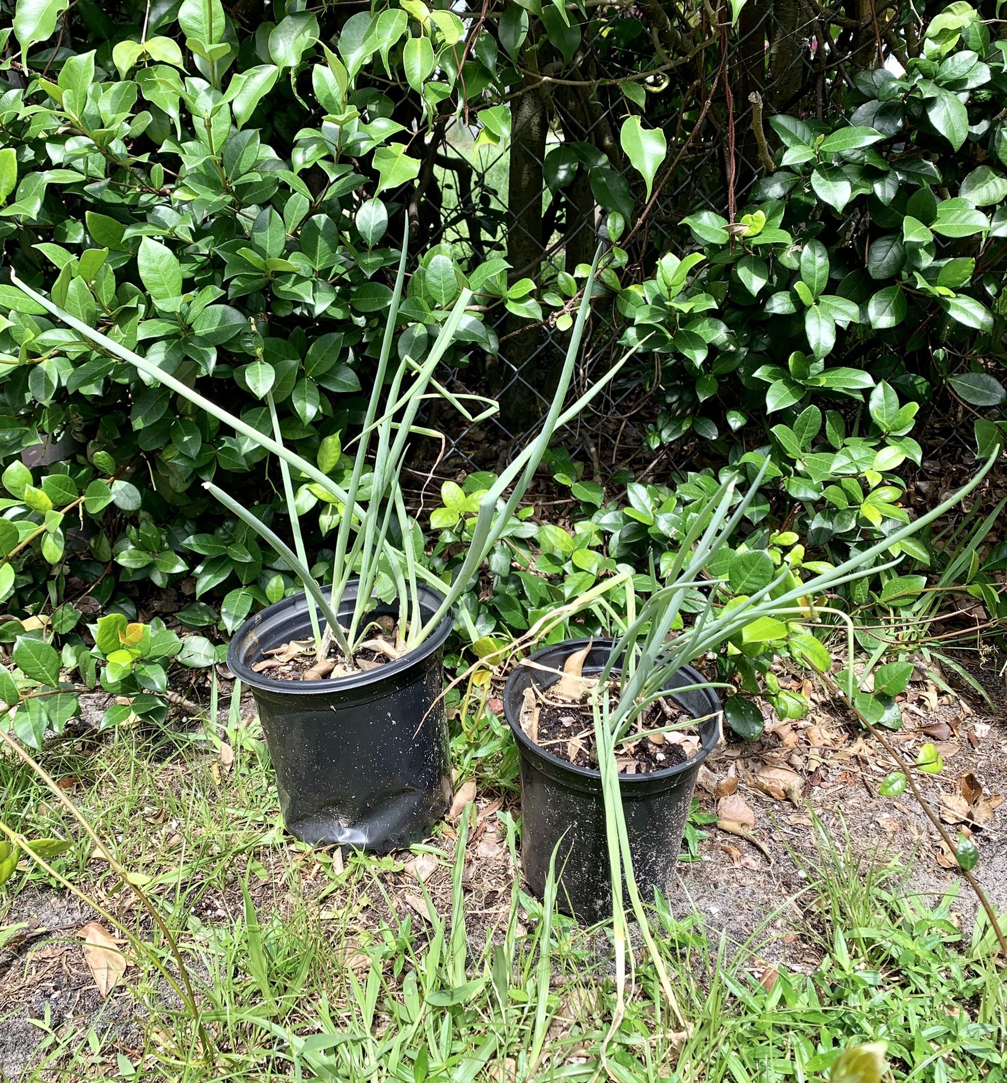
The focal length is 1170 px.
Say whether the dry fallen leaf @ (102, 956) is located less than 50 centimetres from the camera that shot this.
no
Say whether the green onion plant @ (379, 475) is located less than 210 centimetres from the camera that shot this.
yes
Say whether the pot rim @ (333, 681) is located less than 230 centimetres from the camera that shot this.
yes
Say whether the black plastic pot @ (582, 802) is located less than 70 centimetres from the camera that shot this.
no
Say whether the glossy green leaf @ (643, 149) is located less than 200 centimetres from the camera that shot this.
yes
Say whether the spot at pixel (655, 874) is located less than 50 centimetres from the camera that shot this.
no
